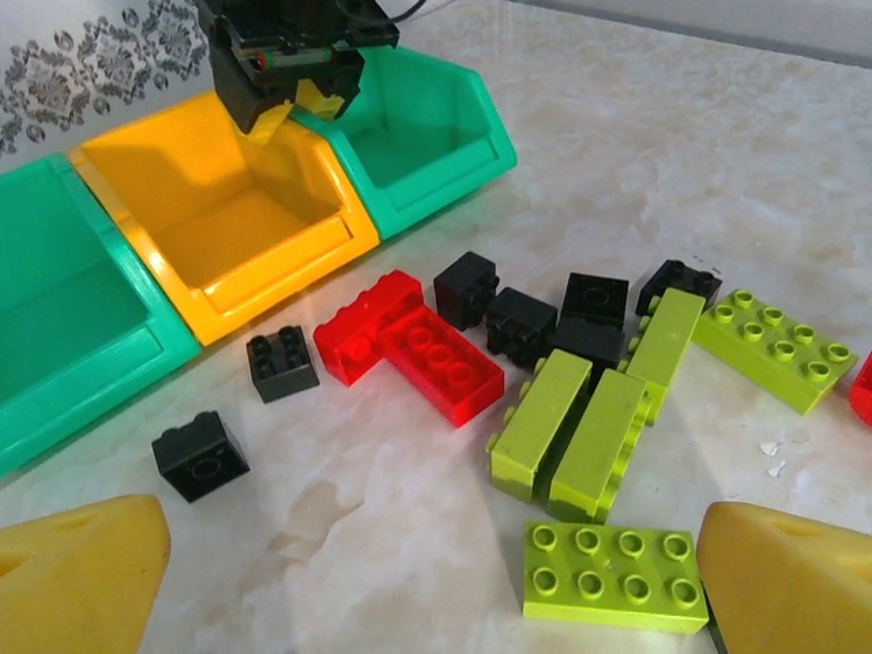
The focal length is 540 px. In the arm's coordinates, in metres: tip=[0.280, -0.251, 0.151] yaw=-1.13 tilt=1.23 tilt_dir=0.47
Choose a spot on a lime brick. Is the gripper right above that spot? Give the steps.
Lime brick: at (777, 350)
Going straight down, the gripper lands: below the picture
Error right in the picture ~ 0.155 m
Error up in the picture ~ 0.129 m
Picture right, in the arm's axes = (cos(yaw), sin(yaw)) = (cos(-1.13), sin(-1.13)) = (0.427, -0.904)
Picture up, in the arm's axes = (-sin(yaw), cos(yaw)) = (0.904, 0.427)
Move = error right * picture right + error up * picture up = 0.155 * (0.427, -0.904) + 0.129 * (0.904, 0.427) = (0.183, -0.085) m
Target = tip + move = (0.280, -0.251) + (0.183, -0.085) = (0.463, -0.336) m
Length of the move = sqrt(0.183**2 + (-0.085)**2) = 0.202 m
Lined up (within 0.02 m)? 0.202 >= 0.02, so no
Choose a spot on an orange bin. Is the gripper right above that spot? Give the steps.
Orange bin: at (235, 221)
Going straight down, the gripper lands: below the picture
Error right in the picture ~ -0.158 m
Error up in the picture ~ 0.299 m
Picture right, in the arm's axes = (cos(yaw), sin(yaw)) = (cos(-1.13), sin(-1.13)) = (0.427, -0.904)
Picture up, in the arm's axes = (-sin(yaw), cos(yaw)) = (0.904, 0.427)
Move = error right * picture right + error up * picture up = -0.158 * (0.427, -0.904) + 0.299 * (0.904, 0.427) = (0.203, 0.271) m
Target = tip + move = (0.280, -0.251) + (0.203, 0.271) = (0.483, 0.020) m
Length of the move = sqrt(0.203**2 + 0.271**2) = 0.339 m
Lined up (within 0.02 m)? 0.339 >= 0.02, so no
